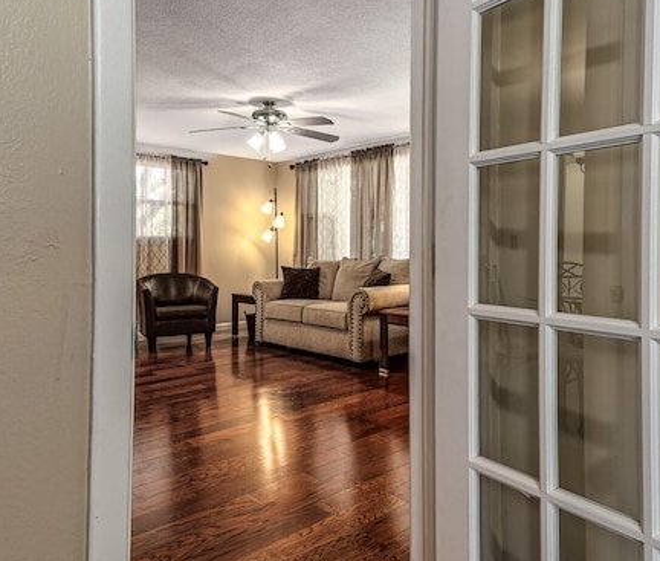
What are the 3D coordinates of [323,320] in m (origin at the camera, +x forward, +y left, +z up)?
(5.00, 0.05, -0.38)

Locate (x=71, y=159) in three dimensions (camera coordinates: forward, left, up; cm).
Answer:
(89, 41, 20)

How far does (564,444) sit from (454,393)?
0.27 metres

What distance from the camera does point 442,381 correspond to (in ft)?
3.93

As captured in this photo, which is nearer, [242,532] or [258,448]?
[242,532]

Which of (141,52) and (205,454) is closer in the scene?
(205,454)

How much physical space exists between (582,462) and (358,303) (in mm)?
3686

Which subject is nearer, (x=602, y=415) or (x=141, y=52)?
(x=602, y=415)

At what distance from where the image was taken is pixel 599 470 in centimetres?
90

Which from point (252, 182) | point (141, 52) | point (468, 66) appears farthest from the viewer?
point (252, 182)

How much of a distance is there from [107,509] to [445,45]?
116 cm

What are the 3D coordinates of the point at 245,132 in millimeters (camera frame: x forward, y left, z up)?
(5743, 895, 1615)

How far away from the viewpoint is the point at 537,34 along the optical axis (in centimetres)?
101

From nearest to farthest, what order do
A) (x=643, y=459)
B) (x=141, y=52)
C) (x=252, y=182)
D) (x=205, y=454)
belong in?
(x=643, y=459), (x=205, y=454), (x=141, y=52), (x=252, y=182)

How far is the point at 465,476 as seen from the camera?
1130 millimetres

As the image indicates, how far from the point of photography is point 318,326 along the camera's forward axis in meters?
5.07

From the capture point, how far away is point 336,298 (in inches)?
221

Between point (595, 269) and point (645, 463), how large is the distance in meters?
0.34

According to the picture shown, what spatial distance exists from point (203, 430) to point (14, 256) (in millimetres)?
2461

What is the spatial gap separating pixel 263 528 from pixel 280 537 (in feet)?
0.32

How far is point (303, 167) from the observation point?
7.19 metres

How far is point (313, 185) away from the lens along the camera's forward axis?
23.2ft

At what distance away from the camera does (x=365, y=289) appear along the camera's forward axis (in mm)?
4600
